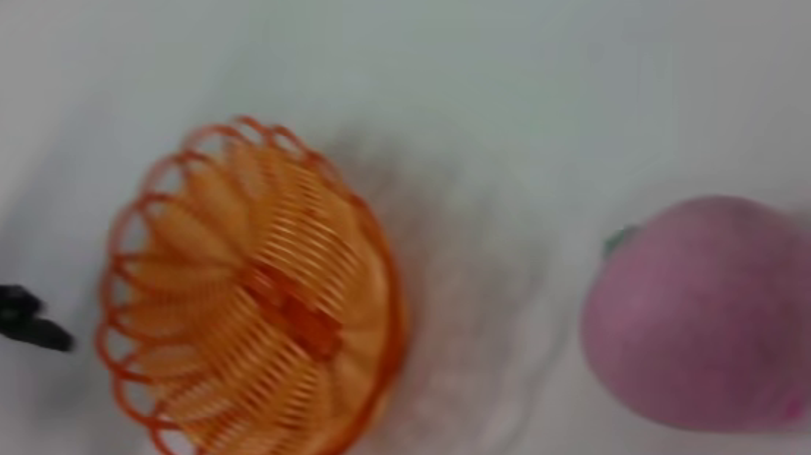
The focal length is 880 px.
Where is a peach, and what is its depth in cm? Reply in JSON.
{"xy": [700, 309], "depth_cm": 22.1}
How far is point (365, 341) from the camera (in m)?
0.33
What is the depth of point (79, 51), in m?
0.62
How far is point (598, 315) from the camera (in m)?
0.24
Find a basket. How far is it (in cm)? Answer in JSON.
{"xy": [239, 303], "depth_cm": 38.8}
